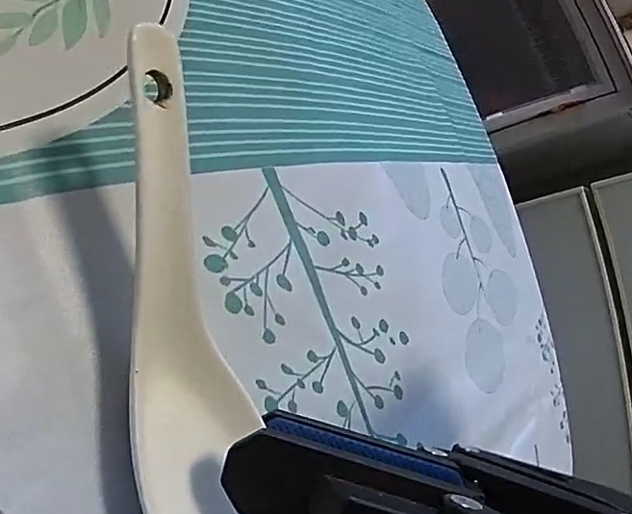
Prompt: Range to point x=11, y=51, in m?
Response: 0.123 meters

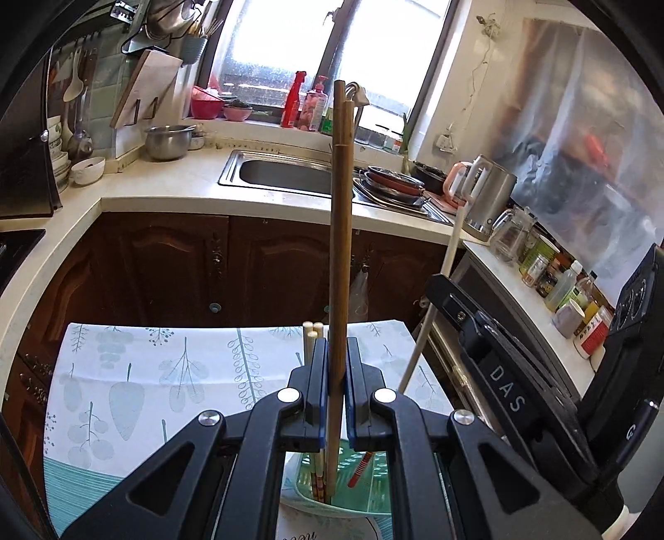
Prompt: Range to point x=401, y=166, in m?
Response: 1.193 meters

